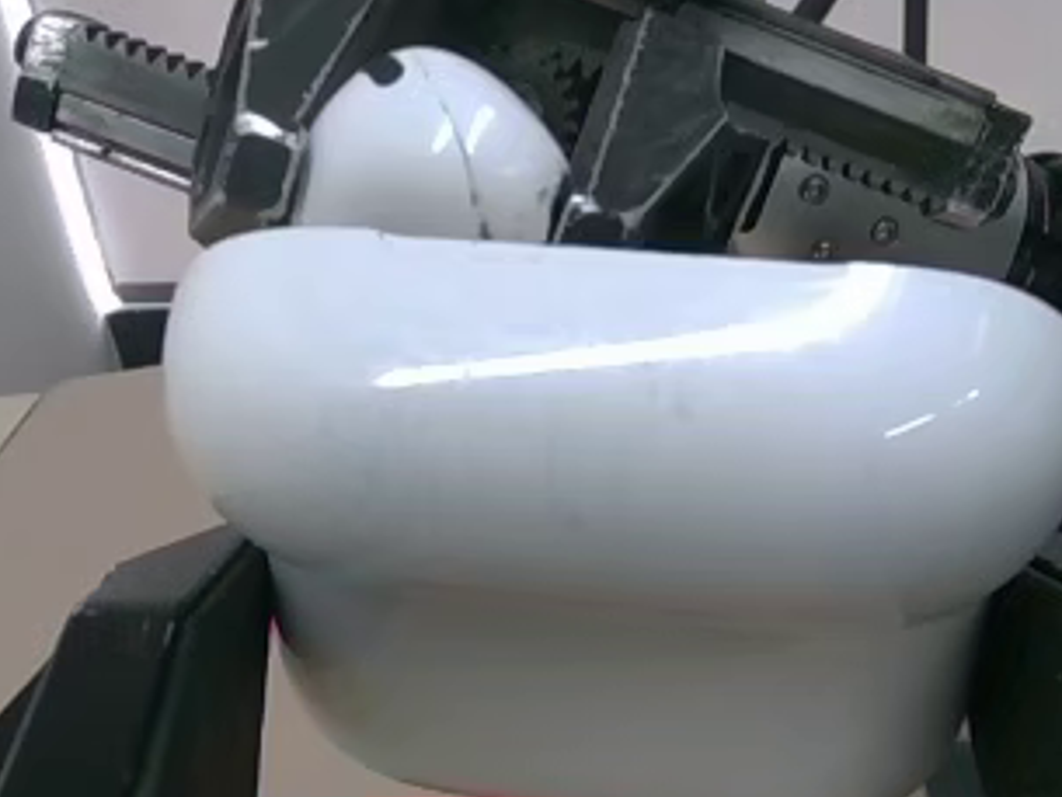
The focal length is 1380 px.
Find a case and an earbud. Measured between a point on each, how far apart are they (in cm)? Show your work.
Case: at (631, 492), depth ≈ 8.1 cm
Earbud: at (426, 140), depth ≈ 13.0 cm
Offset across the image ≈ 3.6 cm
Depth offset = 13.0 − 8.1 = 4.9 cm
Total distance = √(offset across the image² + depth offset²) = √(3.6² + 4.9²) = 6.1 cm
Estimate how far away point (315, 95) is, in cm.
13.2
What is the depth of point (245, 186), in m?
0.131
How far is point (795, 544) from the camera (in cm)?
8.0
